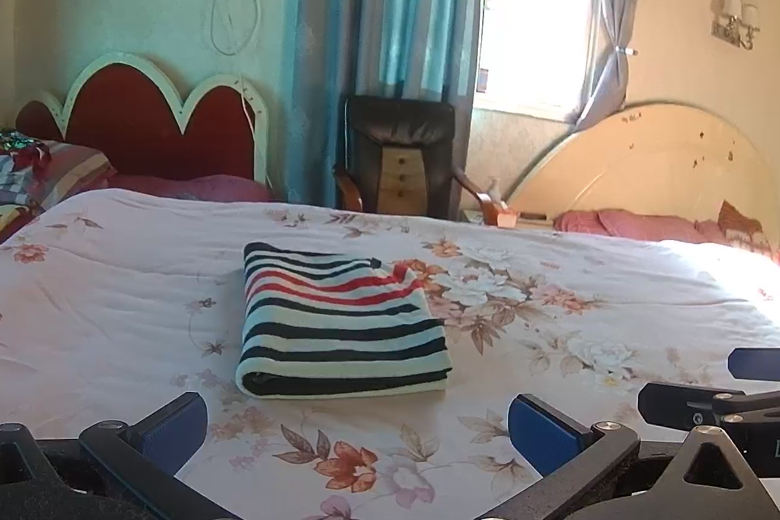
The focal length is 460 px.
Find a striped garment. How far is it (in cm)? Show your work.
Location: (341, 319)
Edge pixels: (243, 319), (444, 332)
Size in the image = √((444 − 243)² + (332 − 319)²) = 201 px
Physical size ≈ 21.9 cm
Distance from the camera = focal length × physical size / size in the image = 460 × 21.9 / 201 = 50.1 cm
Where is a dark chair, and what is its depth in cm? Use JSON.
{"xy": [400, 157], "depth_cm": 177.1}
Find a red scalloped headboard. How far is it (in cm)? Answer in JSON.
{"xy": [157, 119], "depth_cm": 187.2}
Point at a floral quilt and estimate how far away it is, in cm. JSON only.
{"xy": [82, 305], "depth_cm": 54.3}
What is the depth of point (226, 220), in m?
0.84
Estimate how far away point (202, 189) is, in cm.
187.2
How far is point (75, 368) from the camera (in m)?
0.44
